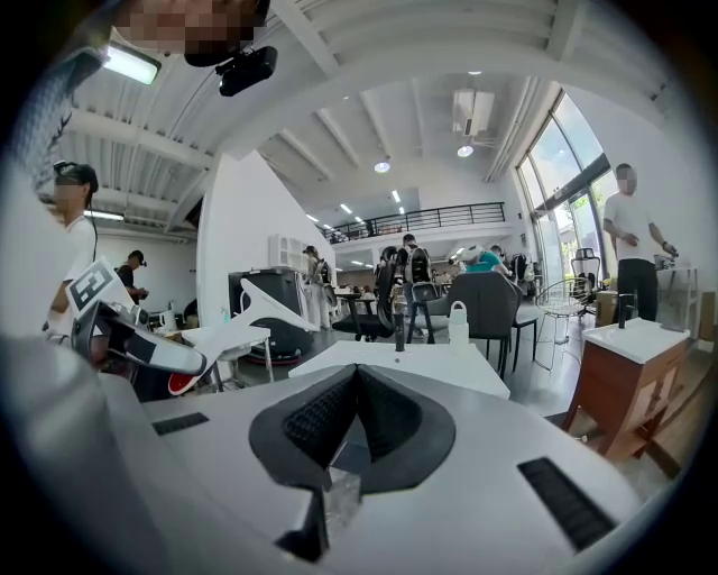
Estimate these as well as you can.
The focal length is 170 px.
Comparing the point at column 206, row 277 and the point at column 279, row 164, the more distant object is the point at column 279, row 164.
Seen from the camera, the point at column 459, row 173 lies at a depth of 5.09 m.
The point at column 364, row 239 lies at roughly 6.48 m from the camera.
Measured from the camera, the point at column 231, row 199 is 1.49 m away.
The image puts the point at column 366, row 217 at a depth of 6.93 m.
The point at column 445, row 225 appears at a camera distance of 5.44 m.
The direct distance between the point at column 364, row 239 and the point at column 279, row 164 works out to 4.57 m.
